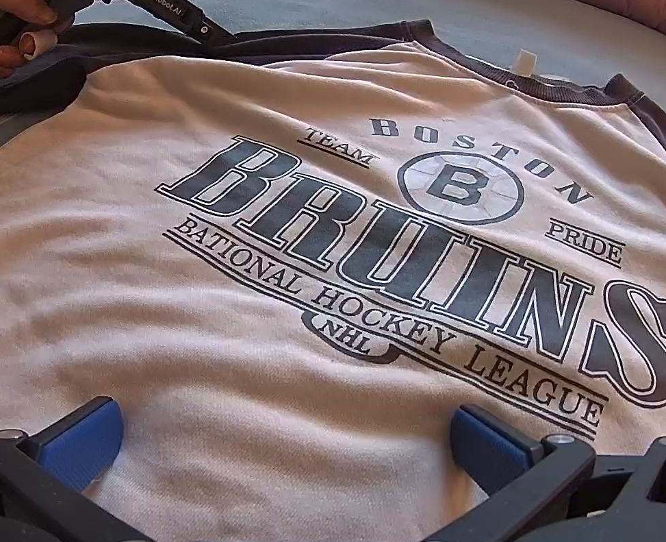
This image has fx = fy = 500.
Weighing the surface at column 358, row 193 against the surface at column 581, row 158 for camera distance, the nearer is the surface at column 358, row 193.
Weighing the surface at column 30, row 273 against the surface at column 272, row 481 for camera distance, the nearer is the surface at column 272, row 481.
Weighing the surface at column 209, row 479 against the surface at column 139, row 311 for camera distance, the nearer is the surface at column 209, row 479.
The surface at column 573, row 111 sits 12 inches from the camera.
